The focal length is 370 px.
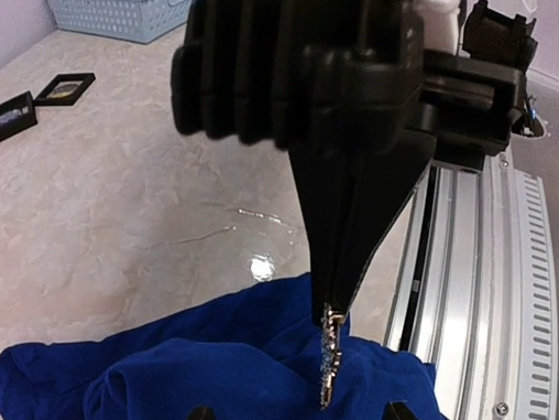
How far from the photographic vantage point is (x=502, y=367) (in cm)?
24.0

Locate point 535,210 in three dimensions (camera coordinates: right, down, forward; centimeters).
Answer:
(26.8, -0.2, 34.5)

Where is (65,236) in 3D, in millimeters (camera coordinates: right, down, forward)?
(-194, 22, 313)

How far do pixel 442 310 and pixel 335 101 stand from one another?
0.27m

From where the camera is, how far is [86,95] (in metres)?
0.47

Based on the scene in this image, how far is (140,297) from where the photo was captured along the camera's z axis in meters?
0.28

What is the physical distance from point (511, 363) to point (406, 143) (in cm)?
23.5

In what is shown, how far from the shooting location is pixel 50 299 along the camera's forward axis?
272 millimetres

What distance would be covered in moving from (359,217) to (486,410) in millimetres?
207

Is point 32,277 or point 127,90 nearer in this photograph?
point 32,277

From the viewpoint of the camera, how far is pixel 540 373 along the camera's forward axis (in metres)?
0.23

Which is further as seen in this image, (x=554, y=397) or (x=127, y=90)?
(x=127, y=90)

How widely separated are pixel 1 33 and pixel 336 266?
0.74 metres

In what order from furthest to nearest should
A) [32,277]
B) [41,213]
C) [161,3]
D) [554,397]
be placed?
1. [161,3]
2. [41,213]
3. [32,277]
4. [554,397]

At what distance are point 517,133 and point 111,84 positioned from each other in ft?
1.79

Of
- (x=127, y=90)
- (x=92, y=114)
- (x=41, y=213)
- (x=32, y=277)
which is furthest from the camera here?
(x=127, y=90)

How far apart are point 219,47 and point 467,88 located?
0.09 metres

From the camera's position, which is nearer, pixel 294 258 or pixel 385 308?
pixel 385 308

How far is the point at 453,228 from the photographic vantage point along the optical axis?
327 mm

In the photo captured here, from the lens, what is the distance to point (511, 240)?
31.7cm

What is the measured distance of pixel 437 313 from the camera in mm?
272

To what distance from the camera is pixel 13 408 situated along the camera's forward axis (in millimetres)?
199

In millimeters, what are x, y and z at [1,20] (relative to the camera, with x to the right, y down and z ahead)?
(-502, -345, 514)
